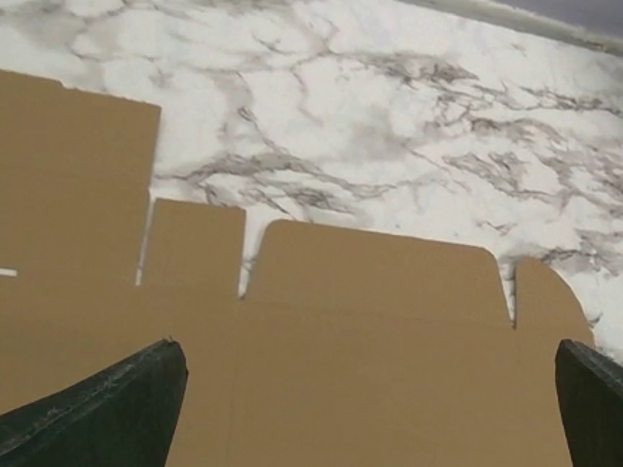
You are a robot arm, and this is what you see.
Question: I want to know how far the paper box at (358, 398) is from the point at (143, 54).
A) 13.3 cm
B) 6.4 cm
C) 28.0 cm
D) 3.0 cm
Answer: C

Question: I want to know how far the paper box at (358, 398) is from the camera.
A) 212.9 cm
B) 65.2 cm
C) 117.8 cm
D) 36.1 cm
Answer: D

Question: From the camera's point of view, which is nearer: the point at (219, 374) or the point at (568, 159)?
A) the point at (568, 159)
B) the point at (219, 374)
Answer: B

